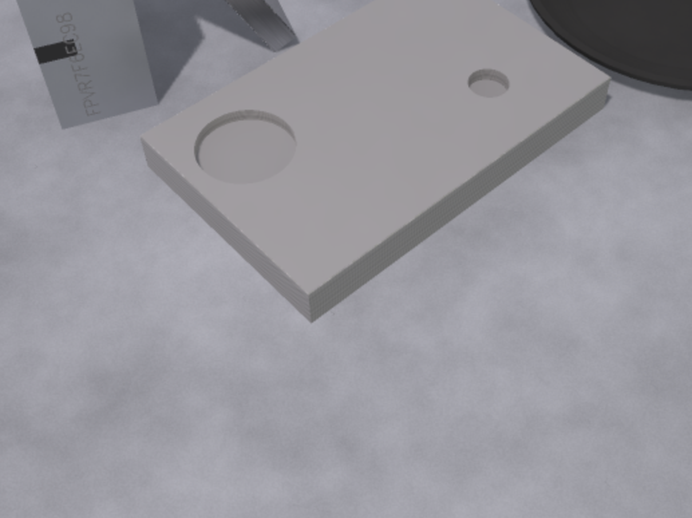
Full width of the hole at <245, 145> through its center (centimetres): 4.8
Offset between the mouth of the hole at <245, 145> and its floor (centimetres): 0.7
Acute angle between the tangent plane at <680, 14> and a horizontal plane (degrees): 0
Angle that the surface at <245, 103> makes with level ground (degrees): 2
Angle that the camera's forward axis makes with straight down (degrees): 37
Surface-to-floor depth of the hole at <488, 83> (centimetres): 0.7
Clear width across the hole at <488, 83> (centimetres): 2.1
